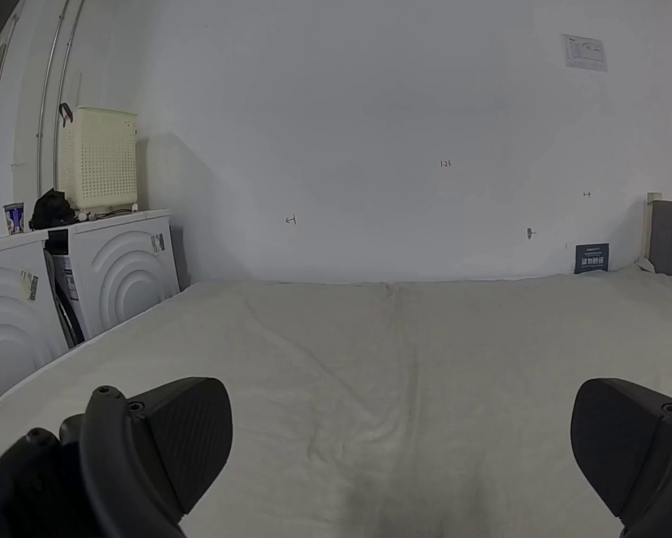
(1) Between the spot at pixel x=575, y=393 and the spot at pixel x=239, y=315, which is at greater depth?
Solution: the spot at pixel x=239, y=315
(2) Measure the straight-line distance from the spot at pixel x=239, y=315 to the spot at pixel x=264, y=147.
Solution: 72.2 centimeters
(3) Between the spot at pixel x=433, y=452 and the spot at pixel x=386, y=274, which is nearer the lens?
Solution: the spot at pixel x=433, y=452
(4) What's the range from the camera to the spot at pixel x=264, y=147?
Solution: 122.7 centimeters
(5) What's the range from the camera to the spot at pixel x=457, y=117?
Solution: 98.8 centimeters
